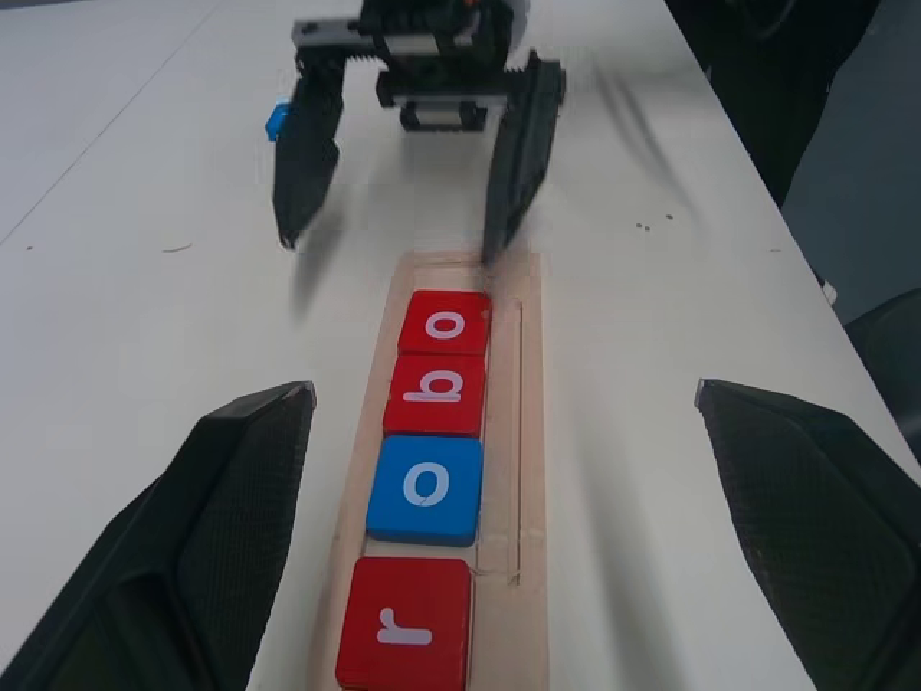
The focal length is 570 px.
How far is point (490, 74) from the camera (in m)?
0.208
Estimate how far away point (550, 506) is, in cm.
16.6
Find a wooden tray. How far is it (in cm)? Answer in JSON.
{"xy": [507, 557], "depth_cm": 15.2}
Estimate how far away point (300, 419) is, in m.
0.096
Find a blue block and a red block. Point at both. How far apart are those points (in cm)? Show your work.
Blue block: at (429, 475), depth ≈ 16.3 cm
Red block: at (407, 612), depth ≈ 14.0 cm
Offset in the image plane ≈ 2.9 cm
Depth offset = 16.3 − 14.0 = 2.3 cm
Distance = √(offset in the image plane² + depth offset²) = √(2.9² + 2.3²) = 3.7 cm
